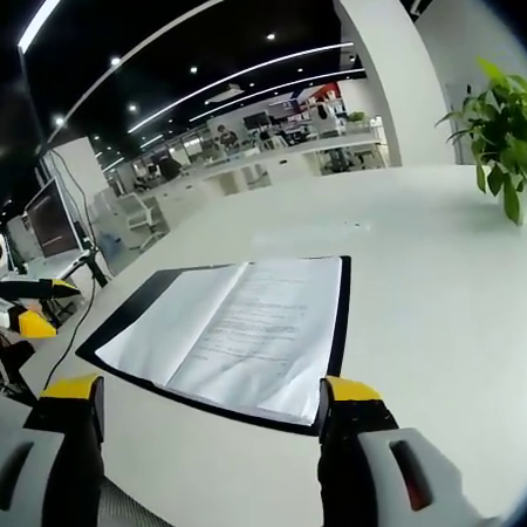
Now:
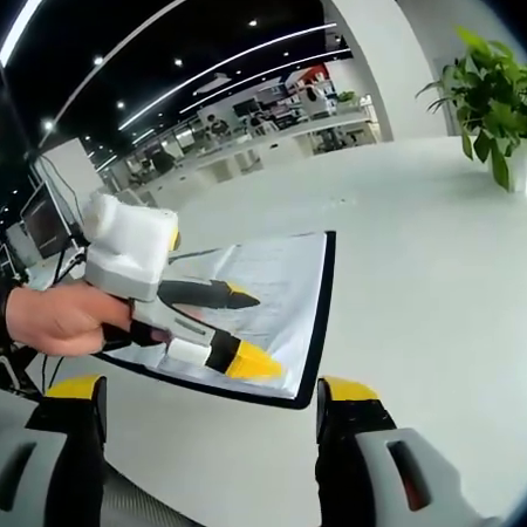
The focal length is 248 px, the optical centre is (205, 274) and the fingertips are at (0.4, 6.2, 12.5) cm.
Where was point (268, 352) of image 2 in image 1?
[286, 378]
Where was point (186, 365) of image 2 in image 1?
[198, 386]
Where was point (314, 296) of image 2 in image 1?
[331, 322]
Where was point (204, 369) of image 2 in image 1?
[217, 391]
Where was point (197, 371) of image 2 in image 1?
[210, 393]
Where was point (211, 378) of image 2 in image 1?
[225, 401]
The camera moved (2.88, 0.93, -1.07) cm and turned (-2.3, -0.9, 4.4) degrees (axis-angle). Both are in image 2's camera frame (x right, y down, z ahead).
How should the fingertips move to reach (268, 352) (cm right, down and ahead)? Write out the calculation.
In image 1: (286, 378)
Lens distortion: too large to triangulate
Depth by eye ≈ 24.4 cm
Right of the camera ≈ 6.5 cm
Down from the camera ≈ 8.1 cm
From the fingertips = (right, down, depth) - fingertips = (6.5, 8.1, 24.4) - (0.4, 6.2, 12.5) = (6.1, 1.9, 11.9) cm
Would closing now pinch that exact spot? no
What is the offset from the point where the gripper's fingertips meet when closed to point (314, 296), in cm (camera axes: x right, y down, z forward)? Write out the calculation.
In image 1: (331, 322)
Lens distortion: too large to triangulate
Depth by eye ≈ 28.6 cm
Right of the camera ≈ 13.5 cm
Down from the camera ≈ 2.7 cm
From the fingertips = (right, down, depth) - fingertips = (13.5, 2.7, 28.6) - (0.4, 6.2, 12.5) = (13.1, -3.5, 16.1) cm
Would closing now pinch that exact spot? no
